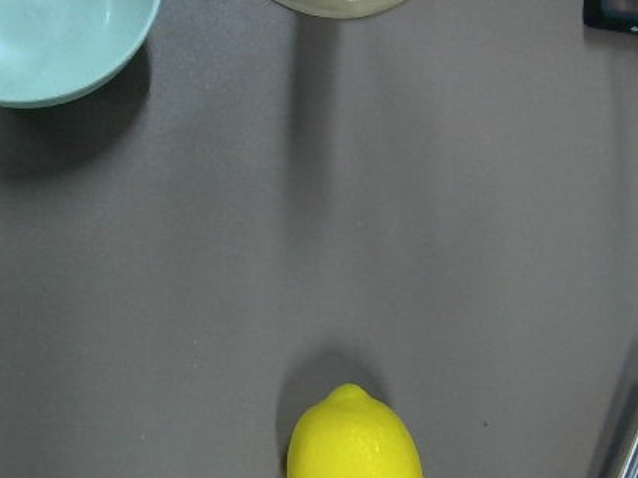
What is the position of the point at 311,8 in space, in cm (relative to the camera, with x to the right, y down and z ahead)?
(-0.5, -13.0, 40.9)

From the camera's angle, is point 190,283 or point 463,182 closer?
point 190,283

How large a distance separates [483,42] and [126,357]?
273 millimetres

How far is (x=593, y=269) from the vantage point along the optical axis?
43.0cm

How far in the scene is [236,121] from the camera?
39.2cm

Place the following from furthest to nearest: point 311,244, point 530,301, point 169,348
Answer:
point 530,301 → point 311,244 → point 169,348

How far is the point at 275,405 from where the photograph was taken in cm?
37.5

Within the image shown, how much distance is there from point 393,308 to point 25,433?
0.20 m

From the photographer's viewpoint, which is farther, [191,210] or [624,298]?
[624,298]

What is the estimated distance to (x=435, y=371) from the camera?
399mm

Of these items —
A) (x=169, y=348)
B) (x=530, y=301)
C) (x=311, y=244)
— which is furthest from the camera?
(x=530, y=301)

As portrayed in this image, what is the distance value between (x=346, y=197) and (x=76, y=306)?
15.6 centimetres

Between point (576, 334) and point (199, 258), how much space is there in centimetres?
21.9

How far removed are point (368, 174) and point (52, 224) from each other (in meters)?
0.17

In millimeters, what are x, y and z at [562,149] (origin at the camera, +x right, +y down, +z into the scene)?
(143, -52, 436)

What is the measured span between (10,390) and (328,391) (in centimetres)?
16.3

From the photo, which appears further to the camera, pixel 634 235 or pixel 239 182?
pixel 634 235

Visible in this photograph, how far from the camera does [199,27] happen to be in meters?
0.39

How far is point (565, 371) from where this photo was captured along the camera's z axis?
0.42 m

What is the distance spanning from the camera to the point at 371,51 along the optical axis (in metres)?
0.42

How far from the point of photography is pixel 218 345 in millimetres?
373

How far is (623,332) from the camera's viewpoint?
42.9cm

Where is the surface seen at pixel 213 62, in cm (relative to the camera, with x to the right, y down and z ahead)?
(-5.8, -9.7, 39.3)
